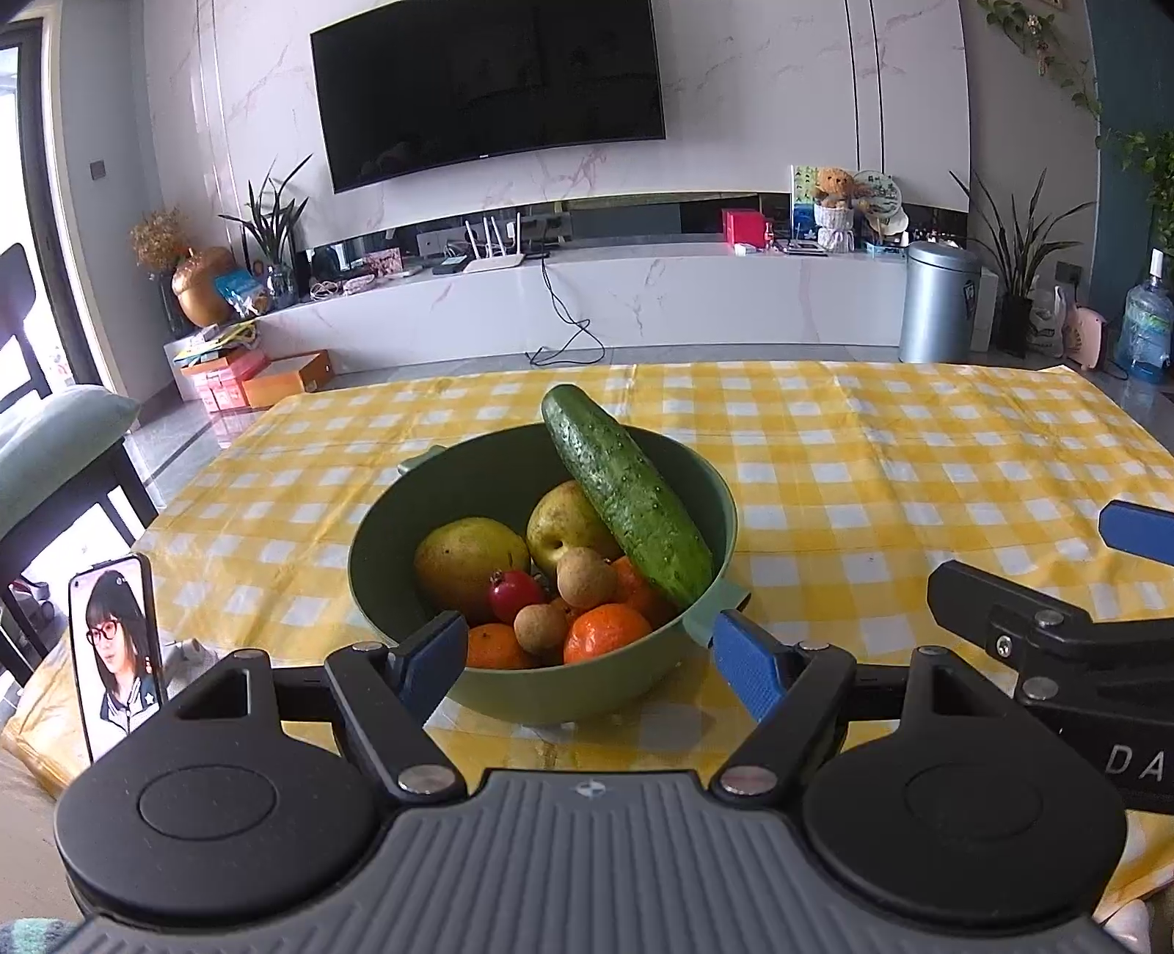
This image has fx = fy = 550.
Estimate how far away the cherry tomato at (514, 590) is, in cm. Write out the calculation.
Real size ≈ 2.6 cm
Endpoints: (491, 607), (532, 578)
Apparent size = √((532 - 491)² + (607 - 578)²) = 50 px
Distance = focal length × real size / apparent size = 550 × 2.6 / 50 = 28.6 cm
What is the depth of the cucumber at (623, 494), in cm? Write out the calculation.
Real size ≈ 3.7 cm
Endpoints: (598, 513), (656, 471)
Apparent size = √((656 - 598)² + (513 - 471)²) = 72 px
Distance = focal length × real size / apparent size = 550 × 3.7 / 72 = 28.3 cm
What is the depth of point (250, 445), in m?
0.59
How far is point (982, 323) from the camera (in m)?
1.53
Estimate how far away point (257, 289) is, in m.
1.85
